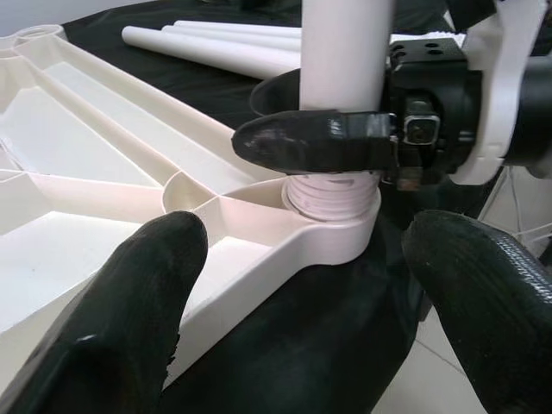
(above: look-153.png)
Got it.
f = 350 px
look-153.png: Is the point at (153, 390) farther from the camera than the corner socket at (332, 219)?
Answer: Nope
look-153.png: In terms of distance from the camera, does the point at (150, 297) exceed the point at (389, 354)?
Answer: Nope
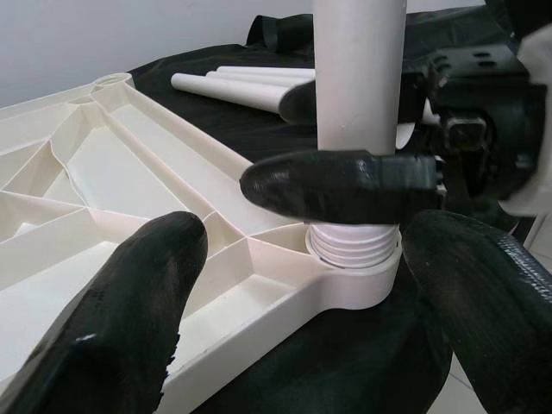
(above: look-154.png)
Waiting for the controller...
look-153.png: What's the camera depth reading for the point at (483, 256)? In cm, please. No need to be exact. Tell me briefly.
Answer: 7 cm, roughly.
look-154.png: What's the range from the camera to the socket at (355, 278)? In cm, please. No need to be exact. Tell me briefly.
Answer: That's 18 cm.
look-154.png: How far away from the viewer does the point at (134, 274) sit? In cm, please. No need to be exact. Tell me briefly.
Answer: It's 7 cm away.
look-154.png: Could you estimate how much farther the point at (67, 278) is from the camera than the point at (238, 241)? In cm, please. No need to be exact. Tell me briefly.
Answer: Around 3 cm deeper.
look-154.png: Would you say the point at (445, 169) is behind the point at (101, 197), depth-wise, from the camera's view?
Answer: Nope
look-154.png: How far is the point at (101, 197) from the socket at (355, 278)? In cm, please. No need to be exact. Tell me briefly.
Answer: ~21 cm
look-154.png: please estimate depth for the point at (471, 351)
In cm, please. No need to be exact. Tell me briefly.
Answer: Roughly 7 cm.
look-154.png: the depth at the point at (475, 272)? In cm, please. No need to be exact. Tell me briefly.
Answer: Looks like 7 cm.
